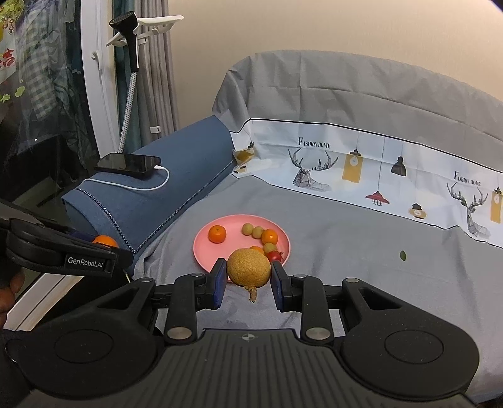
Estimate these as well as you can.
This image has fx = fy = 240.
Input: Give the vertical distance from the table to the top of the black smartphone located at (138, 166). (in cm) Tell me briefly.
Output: Its top is 18.9 cm up.
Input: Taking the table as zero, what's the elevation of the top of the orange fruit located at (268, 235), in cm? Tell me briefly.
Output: Its top is 3.2 cm up.
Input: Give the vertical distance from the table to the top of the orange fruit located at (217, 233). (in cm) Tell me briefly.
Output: It reaches 3.8 cm.
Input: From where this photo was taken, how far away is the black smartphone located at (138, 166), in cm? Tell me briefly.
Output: Its depth is about 46.7 cm.
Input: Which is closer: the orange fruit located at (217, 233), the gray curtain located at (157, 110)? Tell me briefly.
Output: Should be the orange fruit.
